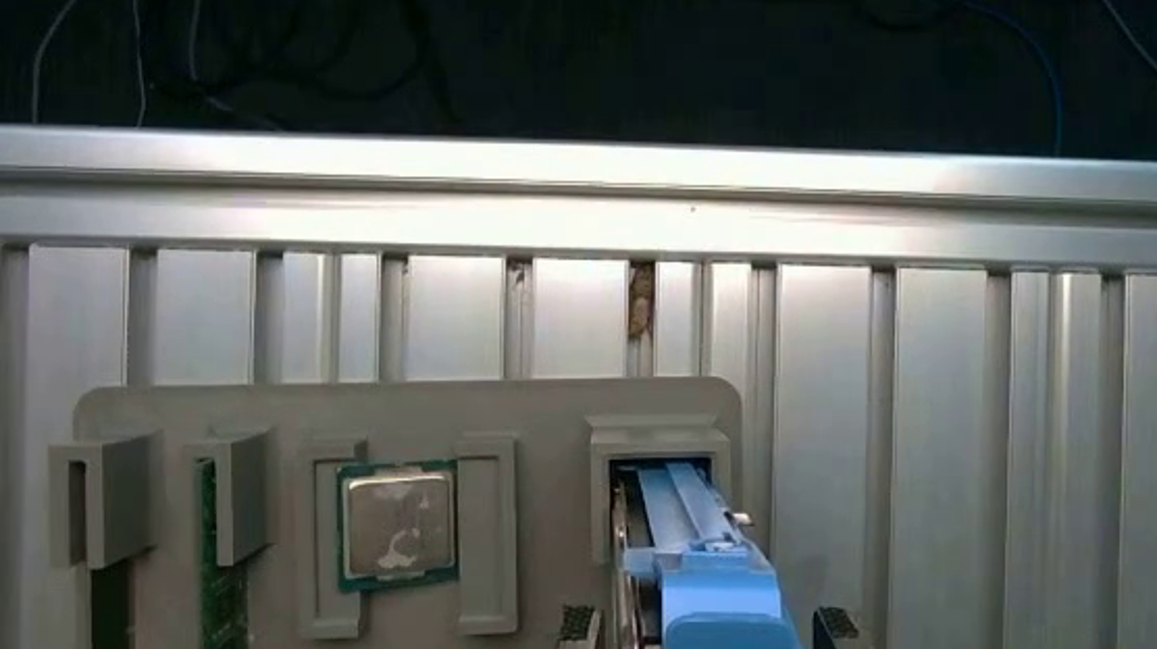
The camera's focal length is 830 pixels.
To fit around the processor chip near [396, 508], the fingers should spread 33 millimetres.
From where the picture was taken, the processor chip near [396, 508] is about 246 millimetres away.
